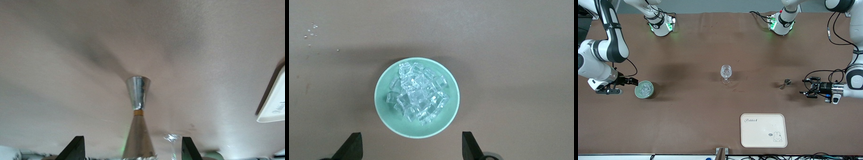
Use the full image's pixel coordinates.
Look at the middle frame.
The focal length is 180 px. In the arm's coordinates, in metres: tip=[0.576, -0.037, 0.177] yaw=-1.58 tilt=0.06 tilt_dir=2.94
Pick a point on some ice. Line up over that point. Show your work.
Ice: pixel (418, 96)
Spot straight below the gripper: (417, 90)
Gap right in the image ≈ 0.002 m
Gap up in the image ≈ -0.010 m
Image right, in the arm's axes = (cos(yaw), sin(yaw)) = (cos(-1.58), sin(-1.58)) = (-0.009, -1.000)
Image up, in the arm's axes = (-sin(yaw), cos(yaw)) = (1.000, -0.009)
Move = gap right · image right + gap up · image up = 0.002 · (-0.009, -1.000) + (-0.010) · (1.000, -0.009) = (-0.010, -0.002) m
New position = tip + move = (0.576, -0.037) + (-0.010, -0.002) = (0.566, -0.039) m
Length of the move = √((-0.010)² + (-0.002)²) = 0.010 m
Lined up to begin with (within 0.02 m)? 0.010 < 0.02, so yes
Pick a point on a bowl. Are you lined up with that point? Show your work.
Bowl: pixel (385, 113)
Spot straight below the gripper: (417, 90)
Gap right in the image ≈ -0.054 m
Gap up in the image ≈ -0.036 m
Image right, in the arm's axes = (cos(yaw), sin(yaw)) = (cos(-1.58), sin(-1.58)) = (-0.009, -1.000)
Image up, in the arm's axes = (-sin(yaw), cos(yaw)) = (1.000, -0.009)
Move = gap right · image right + gap up · image up = -0.054 · (-0.009, -1.000) + (-0.036) · (1.000, -0.009) = (-0.036, 0.054) m
New position = tip + move = (0.576, -0.037) + (-0.036, 0.054) = (0.540, 0.017) m
Length of the move = √((-0.036)² + 0.054²) = 0.065 m
Lined up (within 0.02 m)? 0.065 ≥ 0.02, so no
